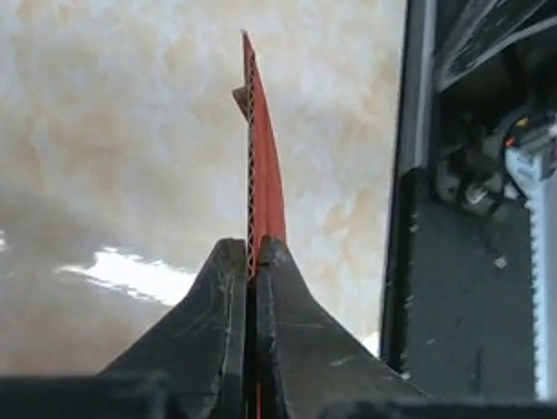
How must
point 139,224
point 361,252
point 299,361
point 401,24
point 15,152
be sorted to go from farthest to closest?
point 401,24 → point 361,252 → point 139,224 → point 15,152 → point 299,361

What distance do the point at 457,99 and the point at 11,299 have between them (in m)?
0.352

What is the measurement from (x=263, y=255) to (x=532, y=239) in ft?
1.526

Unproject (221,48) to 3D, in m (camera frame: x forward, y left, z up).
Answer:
(0.459, 0.038, 0.105)

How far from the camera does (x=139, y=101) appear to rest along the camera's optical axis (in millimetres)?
416

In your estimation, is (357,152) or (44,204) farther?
(357,152)

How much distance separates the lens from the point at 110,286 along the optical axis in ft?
1.233

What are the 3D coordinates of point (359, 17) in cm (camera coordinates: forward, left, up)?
(53.7, -6.1, 14.6)

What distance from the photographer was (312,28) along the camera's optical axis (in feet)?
1.663

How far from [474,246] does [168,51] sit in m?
0.257

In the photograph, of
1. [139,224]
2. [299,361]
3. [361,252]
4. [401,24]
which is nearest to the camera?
[299,361]

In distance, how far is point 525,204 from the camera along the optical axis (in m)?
0.561

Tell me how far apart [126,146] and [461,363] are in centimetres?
26.2

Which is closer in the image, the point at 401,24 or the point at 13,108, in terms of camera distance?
the point at 13,108

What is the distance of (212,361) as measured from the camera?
0.085 meters

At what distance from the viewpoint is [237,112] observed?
451 millimetres

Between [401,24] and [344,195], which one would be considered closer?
[344,195]

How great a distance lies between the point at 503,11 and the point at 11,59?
0.282m

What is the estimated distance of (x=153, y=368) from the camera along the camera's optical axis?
8.2cm

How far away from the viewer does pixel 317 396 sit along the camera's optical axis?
0.241ft

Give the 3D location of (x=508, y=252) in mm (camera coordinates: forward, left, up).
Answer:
(534, -169, -31)

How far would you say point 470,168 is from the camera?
529 mm

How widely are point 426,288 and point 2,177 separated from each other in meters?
0.283
